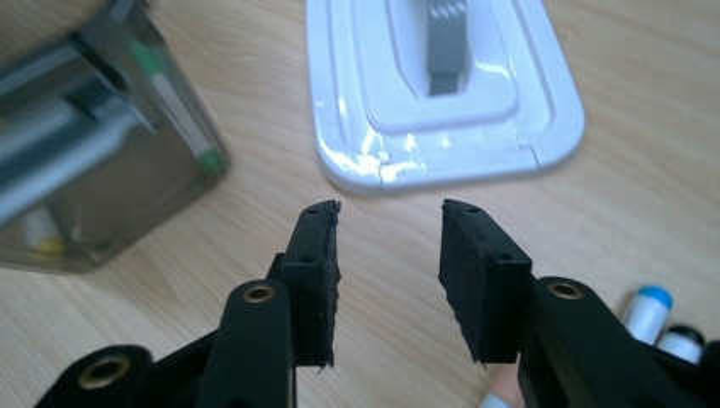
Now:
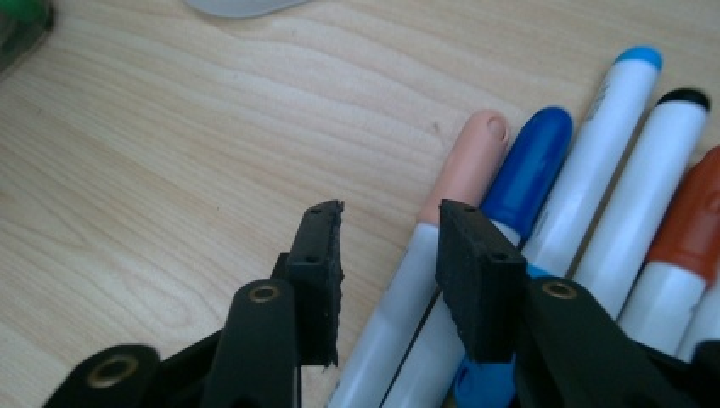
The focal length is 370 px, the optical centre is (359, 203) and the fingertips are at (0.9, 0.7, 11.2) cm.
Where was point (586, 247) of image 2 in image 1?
out of view
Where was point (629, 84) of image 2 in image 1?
[647, 316]
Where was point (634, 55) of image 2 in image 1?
[652, 293]
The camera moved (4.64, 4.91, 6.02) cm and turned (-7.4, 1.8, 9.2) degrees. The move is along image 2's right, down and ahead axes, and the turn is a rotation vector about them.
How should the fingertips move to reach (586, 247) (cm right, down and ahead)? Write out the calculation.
In image 1: out of view, so can't triangulate
Estimated depth ≈ 12.4 cm
Right of the camera = (x - centre x) * depth / focal length = (586 - 359) * 12.4 / 370 = 7.6 cm
Down from the camera = (y - centre y) * depth / focal length = (247 - 203) * 12.4 / 370 = 1.5 cm
Offset = (right, down, depth) - fingertips = (7.6, 1.5, 12.4) - (0.9, 0.7, 11.2) = (6.7, 0.8, 1.2) cm
Between the fingers? no
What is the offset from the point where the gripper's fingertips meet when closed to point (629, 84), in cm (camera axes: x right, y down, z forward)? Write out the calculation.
In image 1: (647, 316)
Lens distortion: small
With the camera's turn undone = (647, 316) rotated by (7.4, -1.8, -9.2) degrees = (633, 220)
Shift in y = 220 - 84 = 136 px
Pixels from centre = 220 - 203 = 17 px
Depth = (focal length * move down - pixels from centre * move ahead) / shift = (370 * 4.91 - 17 * 6.02) / 136 = (1816.7 - 102.34) / 136 = 1714.36 / 136 = 12.6 cm
Right of the camera = (x - centre x) * depth / focal length = (629 - 359) * 12.6 / 370 = 9.2 cm
Down from the camera = (y - centre y) * depth / focal length = (84 - 203) * 12.6 / 370 = -4.1 cm
Offset = (right, down, depth) - fingertips = (9.2, -4.1, 12.6) - (0.9, 0.7, 11.2) = (8.3, -4.8, 1.4) cm
Between the fingers? no
